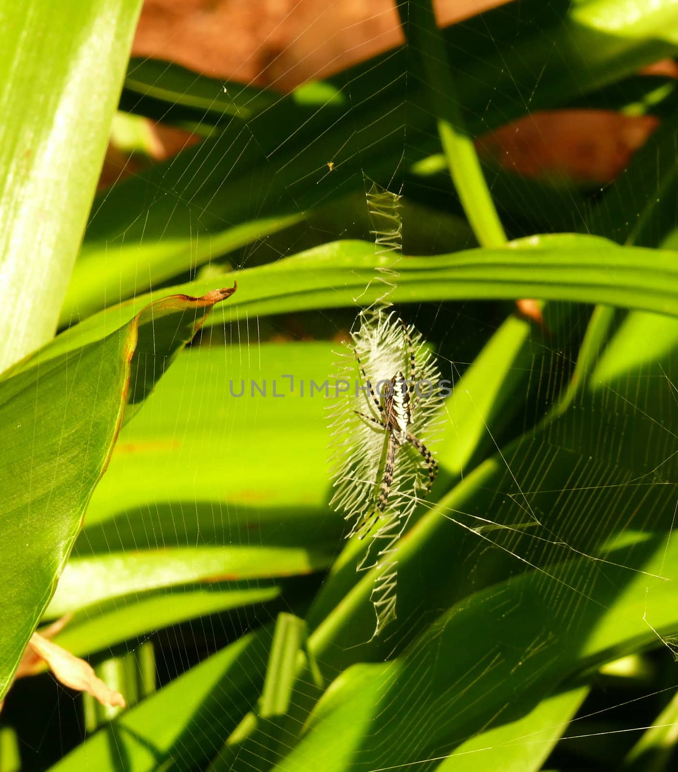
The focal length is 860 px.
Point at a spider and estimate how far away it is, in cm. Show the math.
Position in the image: (395, 427)
Opposite edges: (363, 538), (402, 320)
Apparent size = sqrt((402 - 363)^2 + (538 - 320)^2) = 221 px
Physical size ≈ 5.2 cm
Distance from the camera = focal length * physical size / apparent size = 860 * 5.2 / 221 = 20.2 cm
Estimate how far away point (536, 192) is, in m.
0.197
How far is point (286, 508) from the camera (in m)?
0.159
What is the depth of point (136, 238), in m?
0.165
